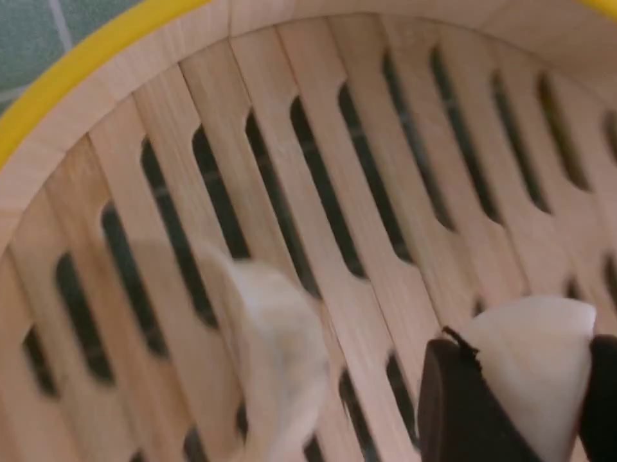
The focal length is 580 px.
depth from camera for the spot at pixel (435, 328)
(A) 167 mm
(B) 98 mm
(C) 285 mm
(A)
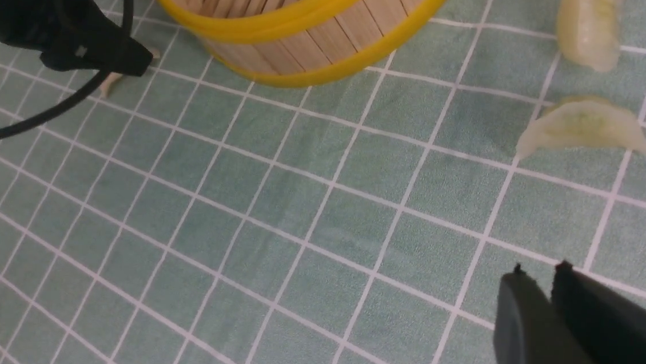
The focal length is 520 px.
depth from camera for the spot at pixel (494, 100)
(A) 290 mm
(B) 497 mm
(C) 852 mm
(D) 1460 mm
(A)
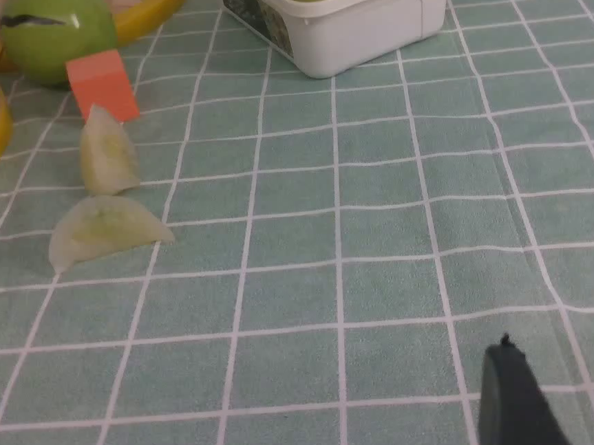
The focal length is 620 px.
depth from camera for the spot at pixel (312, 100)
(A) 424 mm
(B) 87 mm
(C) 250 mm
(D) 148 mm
(A)
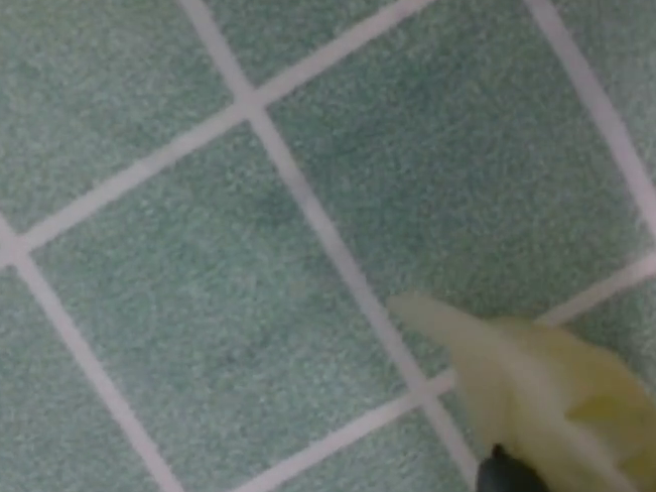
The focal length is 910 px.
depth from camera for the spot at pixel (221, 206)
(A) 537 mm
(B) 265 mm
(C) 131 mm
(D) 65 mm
(C)
